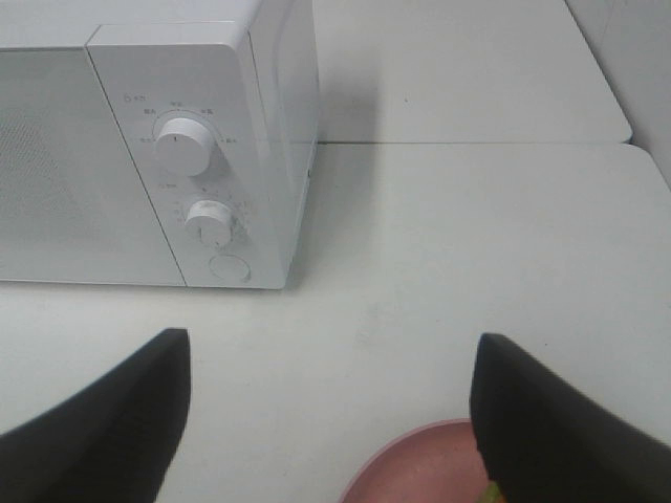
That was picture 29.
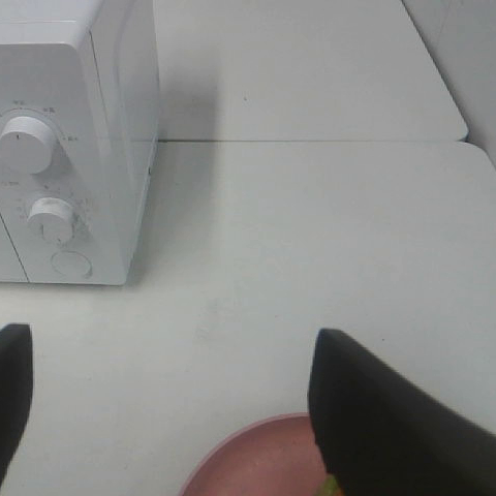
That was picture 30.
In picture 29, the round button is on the left.
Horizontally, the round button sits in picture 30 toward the left.
